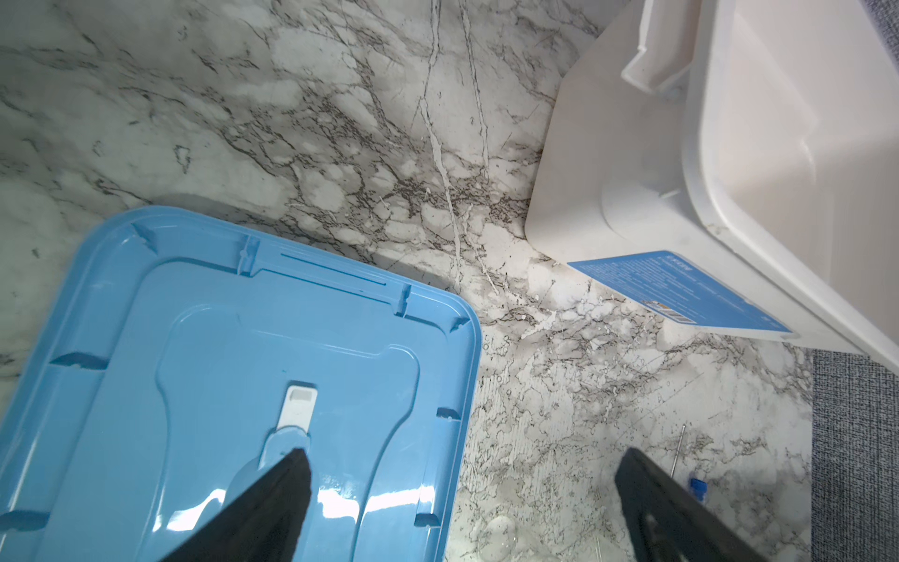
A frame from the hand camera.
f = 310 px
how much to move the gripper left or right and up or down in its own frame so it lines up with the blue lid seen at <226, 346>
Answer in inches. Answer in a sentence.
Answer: Move the gripper 5.7 in left and 1.2 in down.
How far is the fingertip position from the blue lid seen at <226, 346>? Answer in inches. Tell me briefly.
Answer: About 7.0 in straight-line.
